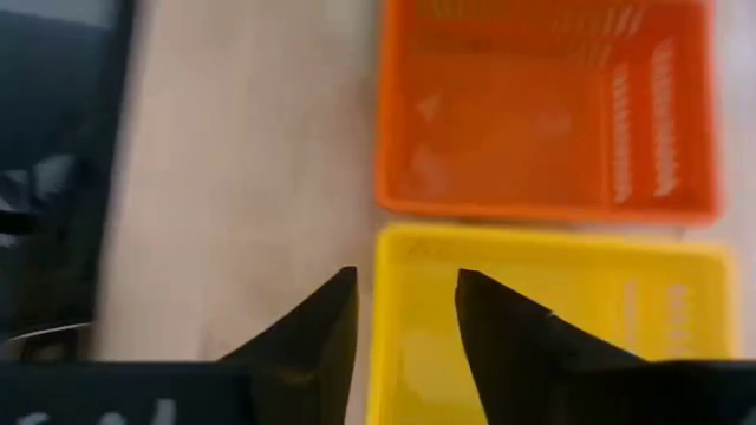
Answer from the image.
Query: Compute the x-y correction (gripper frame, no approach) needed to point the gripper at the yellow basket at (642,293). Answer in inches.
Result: Right by 5.2 in; down by 2.1 in.
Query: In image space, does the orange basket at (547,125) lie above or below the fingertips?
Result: Above.
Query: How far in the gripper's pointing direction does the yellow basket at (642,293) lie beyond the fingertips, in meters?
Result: 0.079 m.
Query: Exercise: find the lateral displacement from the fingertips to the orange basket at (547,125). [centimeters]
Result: Right by 9.1 cm.
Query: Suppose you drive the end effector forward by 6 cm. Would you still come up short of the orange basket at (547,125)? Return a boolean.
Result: True
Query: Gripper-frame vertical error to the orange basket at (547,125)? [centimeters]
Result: Up by 2.6 cm.
